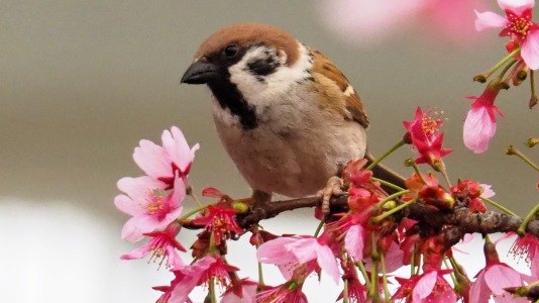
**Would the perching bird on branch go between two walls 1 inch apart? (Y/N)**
N.

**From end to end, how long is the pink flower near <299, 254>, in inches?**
1.0 inches.

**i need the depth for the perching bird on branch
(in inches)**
28.0 inches.

